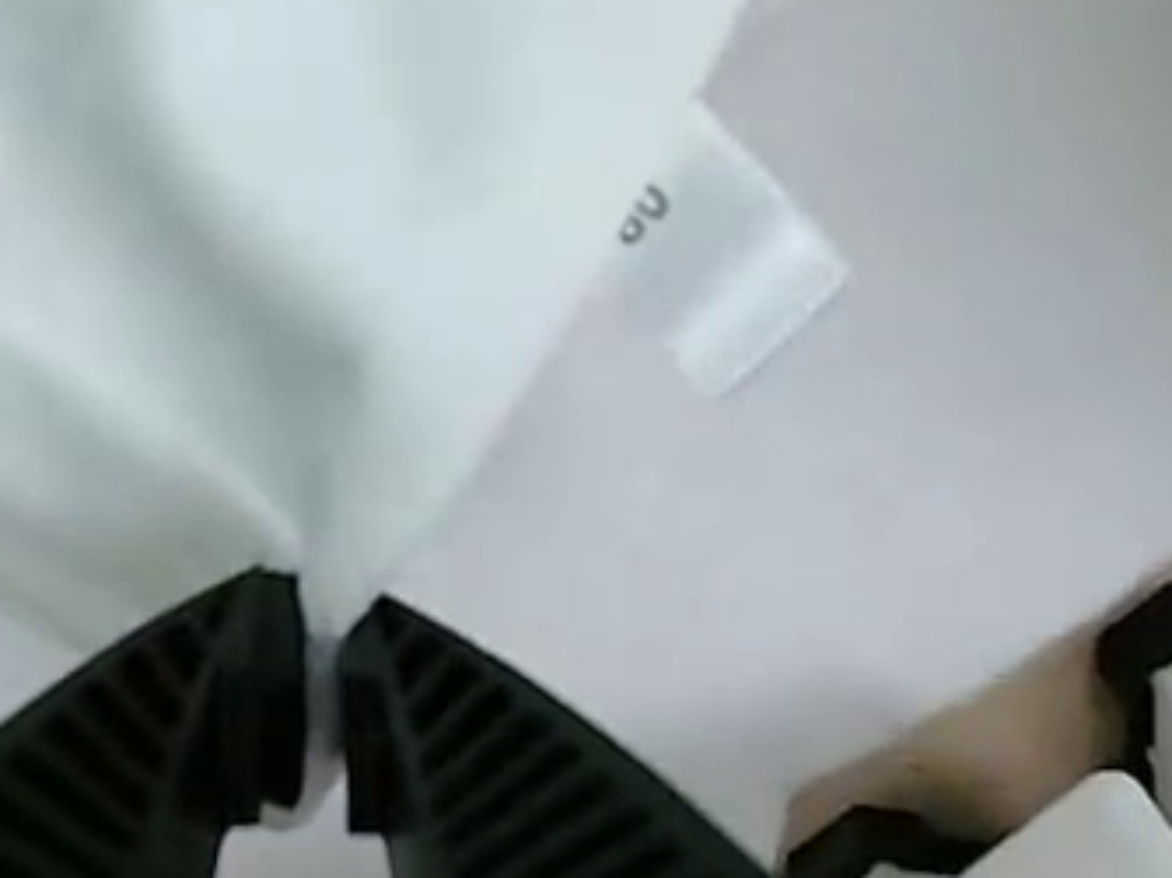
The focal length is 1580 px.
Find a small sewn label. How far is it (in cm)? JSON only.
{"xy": [722, 274], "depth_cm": 18.3}
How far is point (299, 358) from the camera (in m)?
0.16
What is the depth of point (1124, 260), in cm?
18.7
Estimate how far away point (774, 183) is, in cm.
17.8
